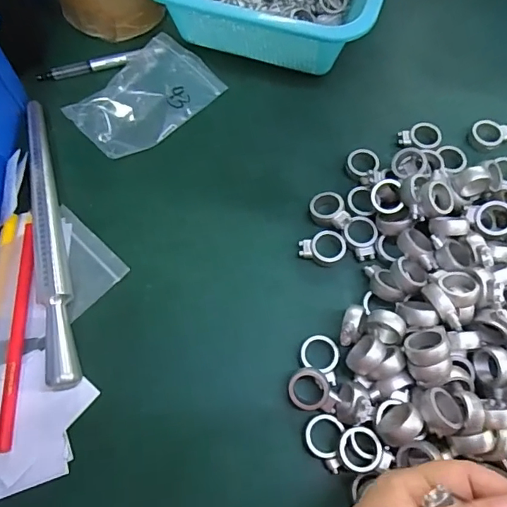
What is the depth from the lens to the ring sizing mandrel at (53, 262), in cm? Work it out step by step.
Edges: (35, 101), (64, 389)
Physical size across the view ≈ 21.4 cm
Apparent size = √((64 − 35)² + (389 − 101)²) = 289 px
Focal length ≈ 460 px
Depth = focal length × physical size / apparent size = 460 × 21.4 / 289 = 34.1 cm
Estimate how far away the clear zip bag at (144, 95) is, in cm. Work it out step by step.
Edges: (91, 141), (198, 57)
Physical size across the view ≈ 11.6 cm
Apparent size = √((198 − 91)² + (141 − 57)²) = 136 px
Depth = focal length × physical size / apparent size = 460 × 11.6 / 136 = 39.2 cm
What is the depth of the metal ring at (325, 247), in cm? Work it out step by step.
Edges: (298, 247), (347, 247)
Physical size across the view ≈ 3.7 cm
Apparent size = 347 − 298 = 49 px
Depth = focal length × physical size / apparent size = 460 × 3.7 / 49 = 34.7 cm
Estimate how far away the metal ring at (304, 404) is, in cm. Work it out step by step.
Edges: (308, 367), (308, 411)
Physical size across the view ≈ 2.8 cm
Apparent size = 411 − 367 = 44 px
Depth = focal length × physical size / apparent size = 460 × 2.8 / 44 = 29.3 cm
